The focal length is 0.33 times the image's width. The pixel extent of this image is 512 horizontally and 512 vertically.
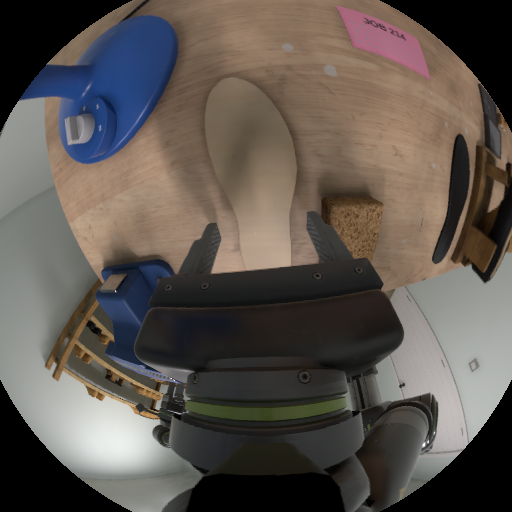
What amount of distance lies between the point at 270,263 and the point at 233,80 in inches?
7.86

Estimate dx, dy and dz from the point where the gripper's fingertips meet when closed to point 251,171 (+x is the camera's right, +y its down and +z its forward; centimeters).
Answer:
(-1.0, -4.8, -1.7)

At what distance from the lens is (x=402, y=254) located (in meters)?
0.197

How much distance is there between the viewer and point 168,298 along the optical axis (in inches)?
2.83

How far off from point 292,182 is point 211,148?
0.268ft

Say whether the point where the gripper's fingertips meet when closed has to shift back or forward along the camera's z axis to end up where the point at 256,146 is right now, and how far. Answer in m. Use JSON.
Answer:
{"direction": "back", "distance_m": 0.031}

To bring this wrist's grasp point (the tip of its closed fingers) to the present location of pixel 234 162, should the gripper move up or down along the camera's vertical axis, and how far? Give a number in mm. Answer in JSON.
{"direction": "up", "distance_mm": 55}

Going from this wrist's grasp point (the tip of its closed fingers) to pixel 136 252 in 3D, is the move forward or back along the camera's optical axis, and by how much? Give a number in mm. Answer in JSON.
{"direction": "forward", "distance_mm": 45}

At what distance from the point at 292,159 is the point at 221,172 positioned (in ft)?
0.218

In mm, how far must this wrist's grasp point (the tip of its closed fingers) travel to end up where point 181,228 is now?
96

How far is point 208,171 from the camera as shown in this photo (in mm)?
149

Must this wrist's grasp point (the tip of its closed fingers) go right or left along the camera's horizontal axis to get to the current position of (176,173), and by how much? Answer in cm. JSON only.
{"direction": "left", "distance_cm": 8.7}

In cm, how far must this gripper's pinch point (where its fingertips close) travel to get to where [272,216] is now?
1.7

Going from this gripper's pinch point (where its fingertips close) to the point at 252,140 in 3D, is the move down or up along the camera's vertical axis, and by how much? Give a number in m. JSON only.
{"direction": "up", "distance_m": 0.072}

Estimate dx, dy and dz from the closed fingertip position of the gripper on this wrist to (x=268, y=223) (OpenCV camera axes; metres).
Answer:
(0.007, -0.004, 0.013)

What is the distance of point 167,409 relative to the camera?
0.894 ft

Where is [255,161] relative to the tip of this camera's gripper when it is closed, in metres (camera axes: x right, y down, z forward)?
(-0.007, -0.056, -0.023)

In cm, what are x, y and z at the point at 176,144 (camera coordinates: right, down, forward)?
(-7.8, -10.9, 13.1)

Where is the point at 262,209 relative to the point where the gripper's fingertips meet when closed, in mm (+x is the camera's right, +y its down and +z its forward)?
(0, -17, 4)

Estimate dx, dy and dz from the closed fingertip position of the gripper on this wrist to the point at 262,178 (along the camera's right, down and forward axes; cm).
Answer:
(0.0, -4.2, -1.4)
